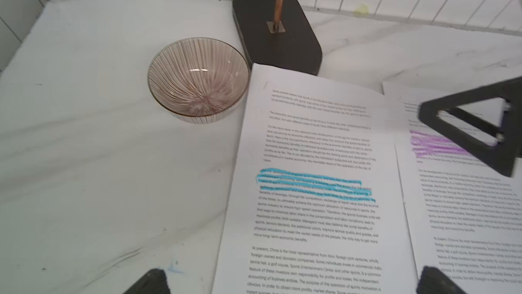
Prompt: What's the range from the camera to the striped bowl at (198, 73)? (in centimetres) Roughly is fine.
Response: 35 cm

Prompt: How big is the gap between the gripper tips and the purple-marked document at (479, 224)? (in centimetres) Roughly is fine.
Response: 35 cm

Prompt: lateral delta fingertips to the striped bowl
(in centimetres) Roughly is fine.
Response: 11 cm to the left

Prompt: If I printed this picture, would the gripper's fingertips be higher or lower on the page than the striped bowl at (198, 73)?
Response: lower

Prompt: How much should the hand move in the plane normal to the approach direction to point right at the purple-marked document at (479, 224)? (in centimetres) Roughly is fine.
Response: 25 cm to the right and 16 cm down

